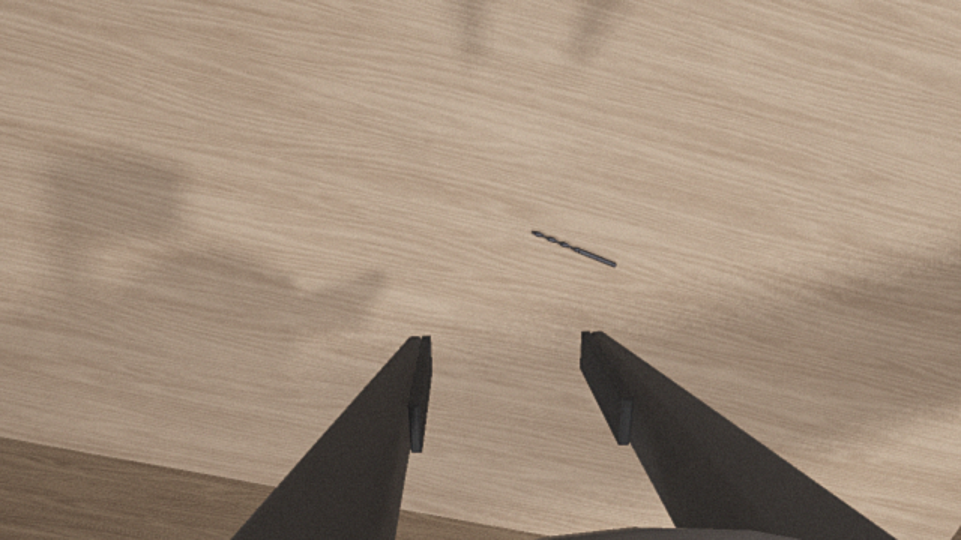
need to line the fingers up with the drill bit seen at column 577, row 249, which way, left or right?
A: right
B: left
A: right
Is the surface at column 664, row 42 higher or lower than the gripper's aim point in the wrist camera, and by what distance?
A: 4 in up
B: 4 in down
A: 4 in up
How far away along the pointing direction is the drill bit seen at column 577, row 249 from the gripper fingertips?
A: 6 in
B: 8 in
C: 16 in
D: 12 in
A: 6 in
